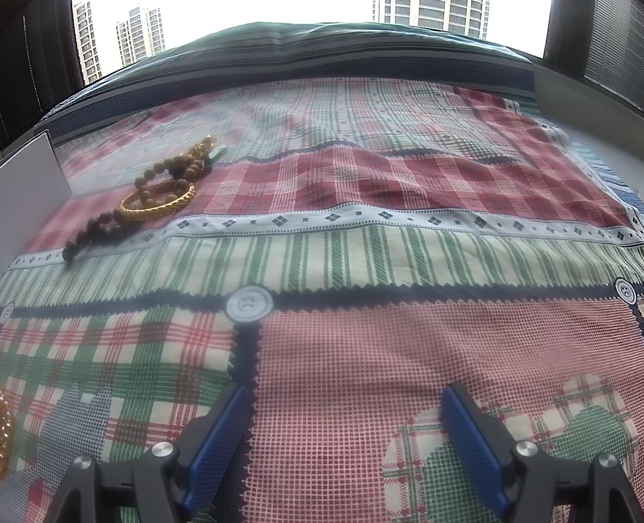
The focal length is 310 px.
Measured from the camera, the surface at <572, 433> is 8 cm away.
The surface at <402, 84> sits 48 cm from the camera.
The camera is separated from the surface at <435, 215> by 20 cm.
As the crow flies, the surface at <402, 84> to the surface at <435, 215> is 41 cm.
